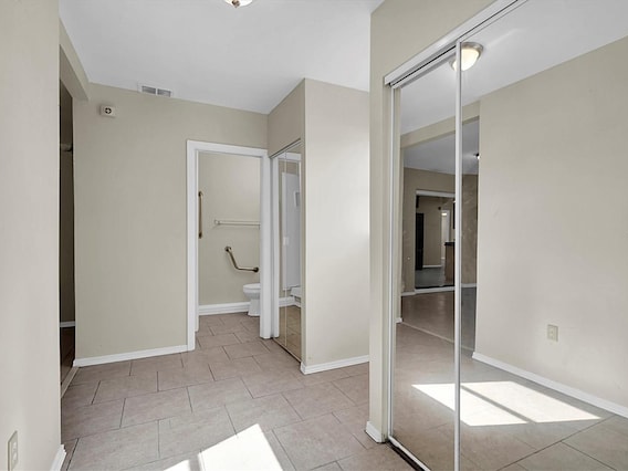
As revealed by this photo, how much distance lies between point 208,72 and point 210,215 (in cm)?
260

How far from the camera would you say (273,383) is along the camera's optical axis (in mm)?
2783

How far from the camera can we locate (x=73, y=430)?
2.11 meters

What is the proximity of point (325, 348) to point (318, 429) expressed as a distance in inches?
38.6

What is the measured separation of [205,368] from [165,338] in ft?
2.25

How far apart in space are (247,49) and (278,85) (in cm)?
65

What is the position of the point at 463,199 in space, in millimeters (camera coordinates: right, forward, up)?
(694, 1541, 166)

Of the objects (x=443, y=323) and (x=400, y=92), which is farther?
(x=400, y=92)

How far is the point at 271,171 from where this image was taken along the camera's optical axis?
3.94 m

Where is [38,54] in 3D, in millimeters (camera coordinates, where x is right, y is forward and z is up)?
(-1252, 1509, 820)

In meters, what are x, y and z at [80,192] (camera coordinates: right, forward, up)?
(-2.22, 3.16, 0.40)

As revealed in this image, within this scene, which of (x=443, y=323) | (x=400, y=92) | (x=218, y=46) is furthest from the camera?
(x=218, y=46)

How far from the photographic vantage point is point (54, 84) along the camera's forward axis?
174cm

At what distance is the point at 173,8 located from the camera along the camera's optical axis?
2.09 metres

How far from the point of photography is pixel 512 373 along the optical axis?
4.42 feet

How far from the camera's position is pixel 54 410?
1.72 m

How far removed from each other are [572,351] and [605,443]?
0.89 feet

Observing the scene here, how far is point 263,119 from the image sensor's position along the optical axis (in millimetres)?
3959

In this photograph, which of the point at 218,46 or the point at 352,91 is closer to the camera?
the point at 218,46

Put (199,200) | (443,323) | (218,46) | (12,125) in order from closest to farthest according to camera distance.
1. (12,125)
2. (443,323)
3. (218,46)
4. (199,200)

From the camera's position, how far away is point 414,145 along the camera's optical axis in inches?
73.7

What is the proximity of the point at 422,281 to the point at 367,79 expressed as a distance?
2061 millimetres

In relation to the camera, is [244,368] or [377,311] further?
[244,368]
